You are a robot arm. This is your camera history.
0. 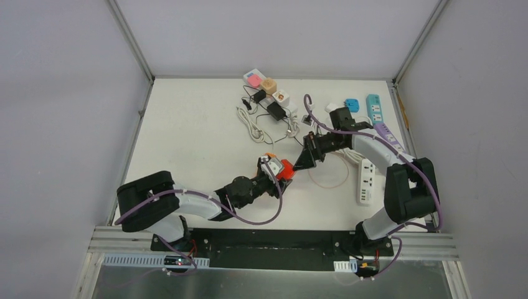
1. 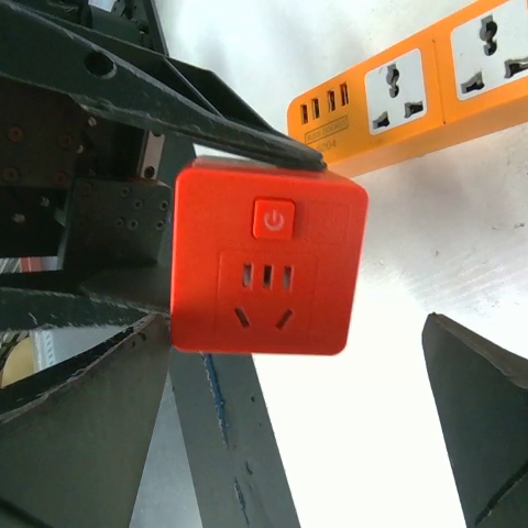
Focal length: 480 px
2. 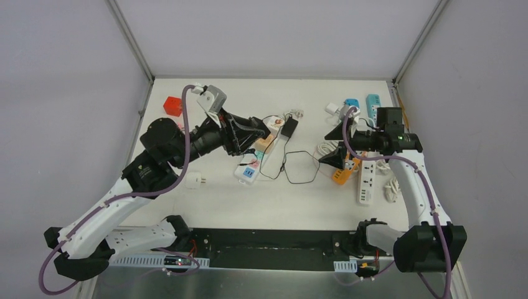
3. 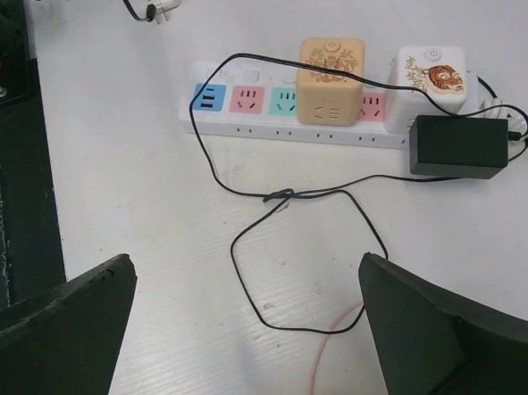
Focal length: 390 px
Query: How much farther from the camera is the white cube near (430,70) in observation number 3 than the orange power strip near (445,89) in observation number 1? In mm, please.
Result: 106
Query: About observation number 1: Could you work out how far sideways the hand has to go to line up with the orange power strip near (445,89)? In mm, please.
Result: right by 65
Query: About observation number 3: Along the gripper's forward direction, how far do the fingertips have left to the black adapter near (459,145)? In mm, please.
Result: 169
